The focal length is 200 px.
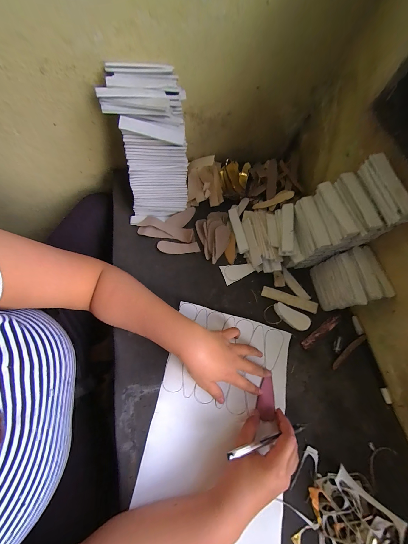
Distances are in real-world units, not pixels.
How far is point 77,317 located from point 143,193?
0.31m

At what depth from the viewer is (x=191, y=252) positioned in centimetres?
42.1

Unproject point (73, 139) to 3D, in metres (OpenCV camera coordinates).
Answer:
(-0.278, -0.276, 0.422)

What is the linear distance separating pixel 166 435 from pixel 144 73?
572mm

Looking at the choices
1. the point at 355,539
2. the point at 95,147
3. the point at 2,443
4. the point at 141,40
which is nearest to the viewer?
the point at 2,443

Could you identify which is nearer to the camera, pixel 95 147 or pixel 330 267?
pixel 330 267

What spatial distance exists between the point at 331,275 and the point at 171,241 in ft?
1.03

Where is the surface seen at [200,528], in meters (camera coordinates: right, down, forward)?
(-0.005, 0.302, 0.228)

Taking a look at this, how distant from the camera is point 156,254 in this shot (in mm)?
413

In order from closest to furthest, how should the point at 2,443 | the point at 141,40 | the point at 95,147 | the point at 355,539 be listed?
the point at 2,443 < the point at 355,539 < the point at 141,40 < the point at 95,147

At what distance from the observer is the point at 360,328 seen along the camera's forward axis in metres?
0.40

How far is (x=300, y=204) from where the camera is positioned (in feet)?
1.36

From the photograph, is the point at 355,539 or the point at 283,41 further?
the point at 283,41

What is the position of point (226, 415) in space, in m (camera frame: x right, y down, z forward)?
(0.033, 0.230, 0.320)

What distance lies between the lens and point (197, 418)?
1.026 feet

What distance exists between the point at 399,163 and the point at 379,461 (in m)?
0.45

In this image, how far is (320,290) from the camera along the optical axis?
42.0cm

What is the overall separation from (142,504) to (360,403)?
37.2cm

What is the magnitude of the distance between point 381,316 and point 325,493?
28.3 cm

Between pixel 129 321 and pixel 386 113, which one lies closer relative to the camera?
pixel 129 321

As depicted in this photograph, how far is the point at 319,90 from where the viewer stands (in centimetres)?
44.5

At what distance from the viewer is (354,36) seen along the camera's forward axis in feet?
1.26

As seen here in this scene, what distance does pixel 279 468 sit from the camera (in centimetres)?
25.0
